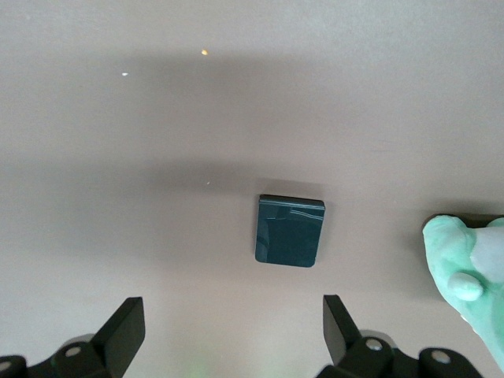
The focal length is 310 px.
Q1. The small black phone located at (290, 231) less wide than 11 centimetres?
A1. yes

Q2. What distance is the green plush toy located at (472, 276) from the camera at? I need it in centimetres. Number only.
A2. 25.7

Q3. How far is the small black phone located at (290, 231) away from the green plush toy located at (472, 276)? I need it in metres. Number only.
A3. 0.171

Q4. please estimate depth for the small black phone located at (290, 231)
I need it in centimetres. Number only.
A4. 34.2

